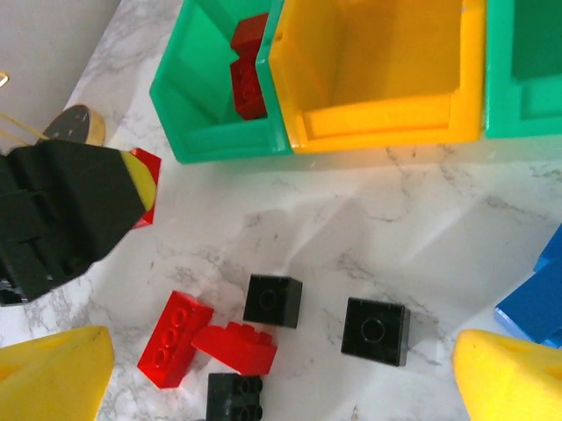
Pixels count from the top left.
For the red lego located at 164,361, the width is 1.4 inches.
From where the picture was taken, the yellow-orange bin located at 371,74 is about 10.7 inches away.
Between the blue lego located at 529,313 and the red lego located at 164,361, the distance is 8.9 inches.
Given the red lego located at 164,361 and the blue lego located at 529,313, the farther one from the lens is the red lego.
